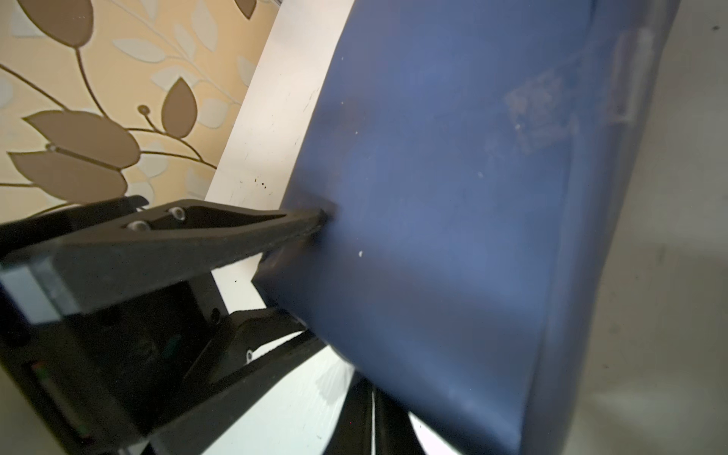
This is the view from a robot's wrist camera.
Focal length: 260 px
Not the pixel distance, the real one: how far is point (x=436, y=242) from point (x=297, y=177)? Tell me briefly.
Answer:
Going straight from point (x=436, y=242) to point (x=297, y=177) covers 9.1 centimetres.
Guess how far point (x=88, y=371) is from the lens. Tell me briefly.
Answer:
Point (x=88, y=371) has a depth from the camera of 7.8 centimetres.
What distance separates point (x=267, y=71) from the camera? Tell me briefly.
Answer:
Seen from the camera, point (x=267, y=71) lies at a depth of 47.7 centimetres.
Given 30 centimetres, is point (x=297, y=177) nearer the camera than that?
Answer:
yes
